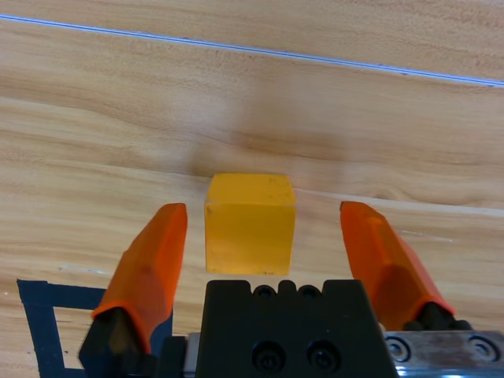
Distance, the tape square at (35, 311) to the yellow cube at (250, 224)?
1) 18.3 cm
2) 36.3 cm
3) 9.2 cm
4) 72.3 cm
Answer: 1)
